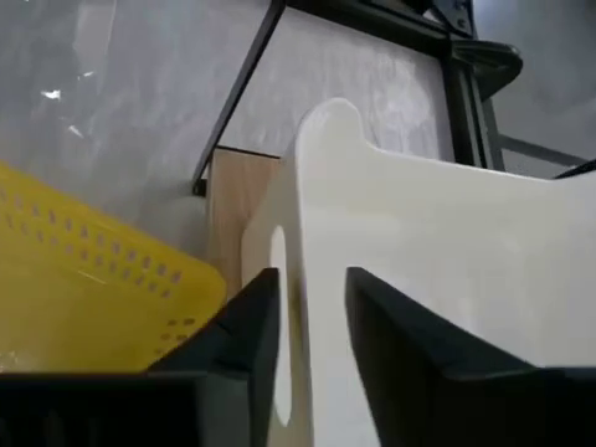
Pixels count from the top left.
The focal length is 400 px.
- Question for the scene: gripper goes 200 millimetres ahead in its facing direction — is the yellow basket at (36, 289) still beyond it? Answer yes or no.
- no
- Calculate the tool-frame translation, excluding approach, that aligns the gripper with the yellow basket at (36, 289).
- 130 millimetres to the left; 42 millimetres down
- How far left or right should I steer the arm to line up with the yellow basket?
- 130 millimetres to the left
